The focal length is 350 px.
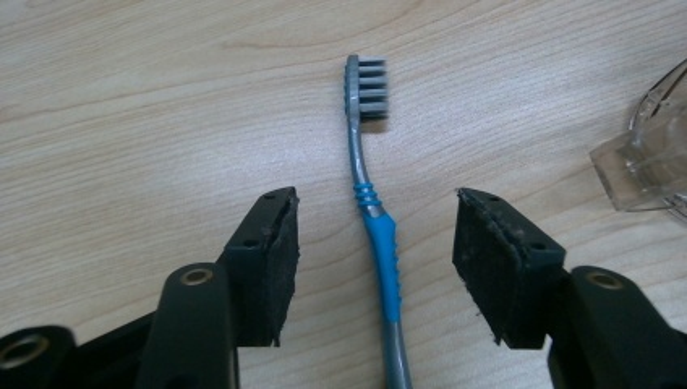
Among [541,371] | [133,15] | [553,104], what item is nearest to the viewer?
[541,371]

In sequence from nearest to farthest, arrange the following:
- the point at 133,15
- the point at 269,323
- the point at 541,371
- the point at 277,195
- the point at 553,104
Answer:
1. the point at 269,323
2. the point at 277,195
3. the point at 541,371
4. the point at 553,104
5. the point at 133,15

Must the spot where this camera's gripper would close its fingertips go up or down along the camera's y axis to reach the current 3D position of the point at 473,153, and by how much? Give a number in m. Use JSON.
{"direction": "up", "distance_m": 0.024}

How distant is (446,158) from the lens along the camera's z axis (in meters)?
0.143

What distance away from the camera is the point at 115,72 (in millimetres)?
161

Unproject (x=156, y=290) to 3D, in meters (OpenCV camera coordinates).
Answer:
(-0.074, 0.038, 0.139)

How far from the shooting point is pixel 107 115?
0.156m

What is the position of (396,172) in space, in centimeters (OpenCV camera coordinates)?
(2.1, -0.9, 14.3)

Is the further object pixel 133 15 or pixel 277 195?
pixel 133 15

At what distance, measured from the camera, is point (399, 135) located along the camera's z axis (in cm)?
14.7

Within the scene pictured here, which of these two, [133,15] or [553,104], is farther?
[133,15]

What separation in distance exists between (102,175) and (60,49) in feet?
0.228

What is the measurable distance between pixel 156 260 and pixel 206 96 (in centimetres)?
7.3

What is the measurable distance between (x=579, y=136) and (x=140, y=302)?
188mm

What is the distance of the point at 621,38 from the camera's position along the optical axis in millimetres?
151

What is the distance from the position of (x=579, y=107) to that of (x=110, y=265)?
0.203 m

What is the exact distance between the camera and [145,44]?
16.3cm

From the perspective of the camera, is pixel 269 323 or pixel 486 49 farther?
pixel 486 49

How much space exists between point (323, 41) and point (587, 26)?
116mm

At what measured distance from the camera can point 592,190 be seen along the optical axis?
0.137m

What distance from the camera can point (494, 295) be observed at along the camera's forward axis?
3.10 inches

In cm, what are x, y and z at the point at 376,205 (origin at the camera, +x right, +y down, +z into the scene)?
(1.2, 0.4, 13.1)

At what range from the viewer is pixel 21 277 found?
0.469 feet

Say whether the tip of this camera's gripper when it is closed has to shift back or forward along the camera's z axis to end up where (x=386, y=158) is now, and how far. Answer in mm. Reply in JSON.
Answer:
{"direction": "forward", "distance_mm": 31}

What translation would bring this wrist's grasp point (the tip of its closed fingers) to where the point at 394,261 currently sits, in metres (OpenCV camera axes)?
(0.009, 0.016, 0.012)

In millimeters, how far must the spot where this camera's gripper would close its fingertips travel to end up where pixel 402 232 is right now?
29

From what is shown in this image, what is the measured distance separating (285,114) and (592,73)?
0.431ft
